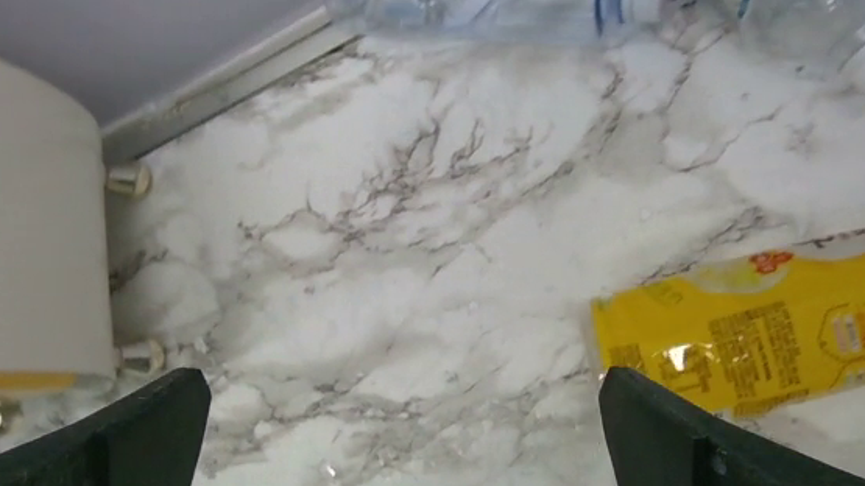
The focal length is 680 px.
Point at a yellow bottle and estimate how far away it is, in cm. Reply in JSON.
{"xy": [776, 327], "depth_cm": 26.7}
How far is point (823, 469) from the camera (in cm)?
8.7
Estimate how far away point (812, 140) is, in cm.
31.5
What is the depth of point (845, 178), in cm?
30.9
